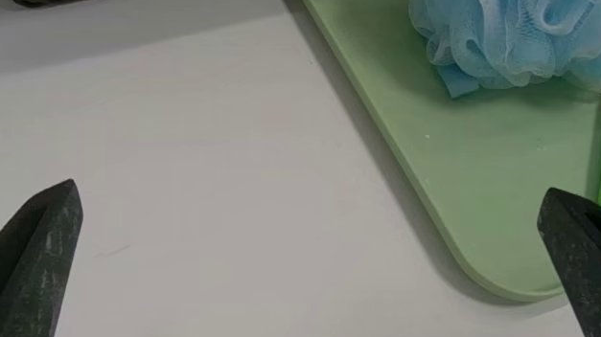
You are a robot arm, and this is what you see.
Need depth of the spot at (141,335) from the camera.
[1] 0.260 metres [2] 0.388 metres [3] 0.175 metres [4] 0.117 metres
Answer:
[1]
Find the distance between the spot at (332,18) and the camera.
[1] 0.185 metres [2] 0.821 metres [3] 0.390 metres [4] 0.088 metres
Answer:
[3]
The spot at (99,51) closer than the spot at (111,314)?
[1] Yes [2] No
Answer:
[2]
